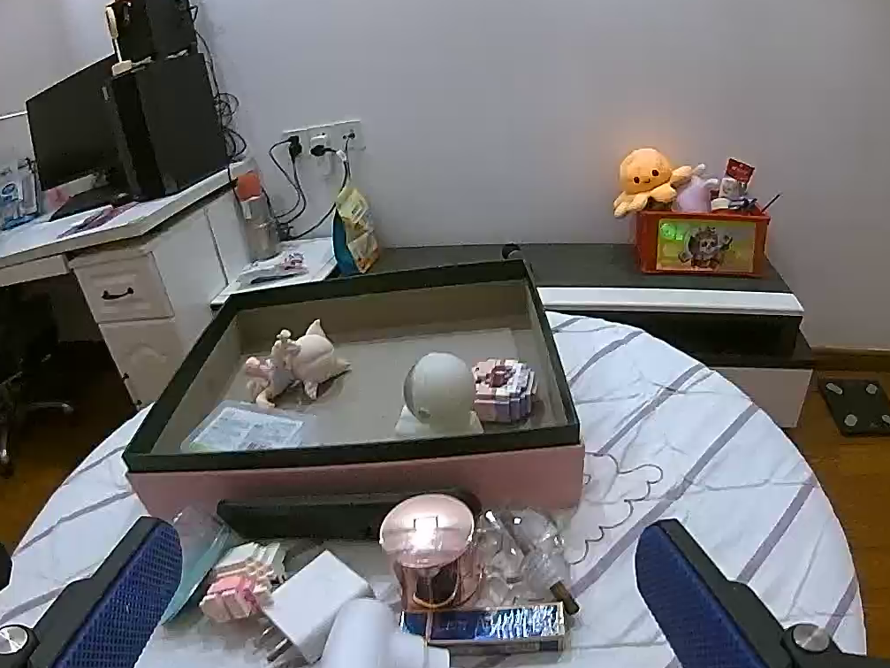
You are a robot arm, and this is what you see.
Q1. If a lamp at the camera lit two equally pale objects, which would get less light, the rose-gold jar or the orange plush?
A1. The orange plush

Q2. If the hand sits mid-frame, which side of it, left or right, has more room to spare because of the orange plush?
A2. Left

Q3. To push the orange plush off the farther of the photo's left and right edges, which side of it do I poke, right or left?
A3. Right

Q4. If a second camera were placed far out along the first camera's view direction, facing back at it, which object would it see as closer, the rose-gold jar or the orange plush?
A4. The orange plush

